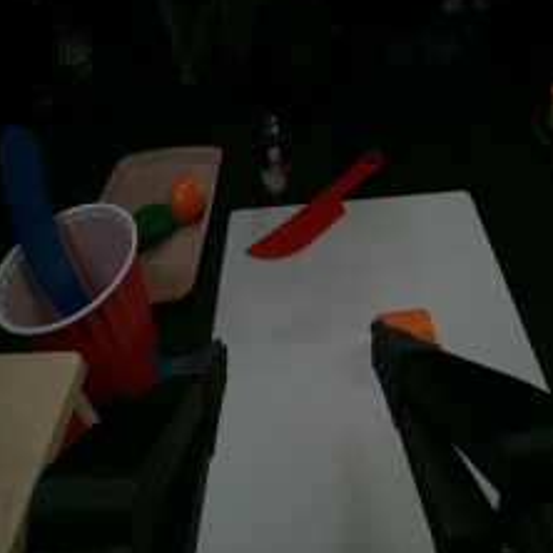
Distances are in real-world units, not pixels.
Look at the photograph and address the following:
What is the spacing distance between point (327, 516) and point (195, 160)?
405 mm

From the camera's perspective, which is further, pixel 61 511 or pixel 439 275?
pixel 439 275

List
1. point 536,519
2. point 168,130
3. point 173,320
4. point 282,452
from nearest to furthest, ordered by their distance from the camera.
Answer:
point 536,519 < point 282,452 < point 173,320 < point 168,130

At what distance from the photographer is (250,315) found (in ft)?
1.268

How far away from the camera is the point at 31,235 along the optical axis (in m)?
0.288

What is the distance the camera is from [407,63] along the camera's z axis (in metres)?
0.631

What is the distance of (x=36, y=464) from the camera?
0.201m

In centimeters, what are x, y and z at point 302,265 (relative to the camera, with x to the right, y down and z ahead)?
(2.8, -0.9, 41.5)

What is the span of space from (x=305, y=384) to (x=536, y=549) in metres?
0.269

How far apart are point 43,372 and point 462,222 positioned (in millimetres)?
401

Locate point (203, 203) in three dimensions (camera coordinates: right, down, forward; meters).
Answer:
(-0.089, -0.066, 0.472)

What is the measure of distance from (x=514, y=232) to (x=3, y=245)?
0.617 metres

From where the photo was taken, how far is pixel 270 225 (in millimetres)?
460

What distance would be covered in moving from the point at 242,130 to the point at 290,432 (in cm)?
39.2

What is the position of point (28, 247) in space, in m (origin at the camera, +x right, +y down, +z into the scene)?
(-0.181, -0.016, 0.285)

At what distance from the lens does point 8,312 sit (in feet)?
0.915

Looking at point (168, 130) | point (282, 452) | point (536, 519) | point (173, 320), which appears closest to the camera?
point (536, 519)

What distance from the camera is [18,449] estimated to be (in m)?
0.207

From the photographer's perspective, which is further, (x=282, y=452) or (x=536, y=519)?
(x=282, y=452)

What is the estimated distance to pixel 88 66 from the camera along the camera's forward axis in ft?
2.524

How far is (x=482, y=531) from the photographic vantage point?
98 millimetres

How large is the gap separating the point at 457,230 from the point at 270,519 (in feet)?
0.974

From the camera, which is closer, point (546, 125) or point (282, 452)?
point (282, 452)
